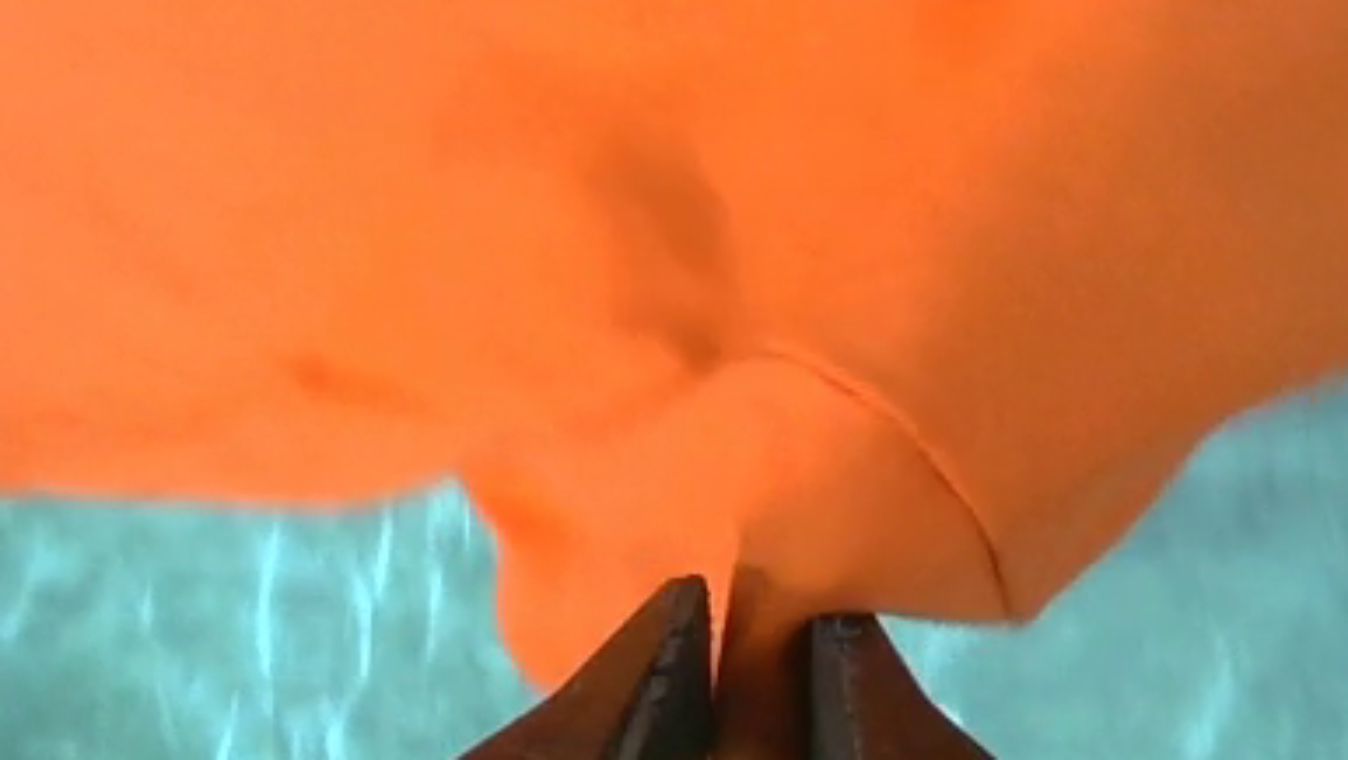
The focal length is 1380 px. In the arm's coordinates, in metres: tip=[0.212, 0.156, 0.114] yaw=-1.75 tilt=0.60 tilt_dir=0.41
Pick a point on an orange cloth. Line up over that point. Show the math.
Orange cloth: at (765, 92)
Spot straight below the gripper: (755, 615)
Gap right in the image: about -0.043 m
Gap up in the image: about 0.040 m
Image right, in the arm's axes = (cos(yaw), sin(yaw)) = (cos(-1.75), sin(-1.75)) = (-0.178, -0.984)
Image up, in the arm's axes = (-sin(yaw), cos(yaw)) = (0.984, -0.178)
Move = gap right * image right + gap up * image up = -0.043 * (-0.178, -0.984) + 0.040 * (0.984, -0.178) = (0.047, 0.035) m
Target = tip + move = (0.212, 0.156) + (0.047, 0.035) = (0.259, 0.191) m
Length of the move = sqrt(0.047^2 + 0.035^2) = 0.059 m
Already lined up (within 0.02 m)? 0.059 >= 0.02, so no
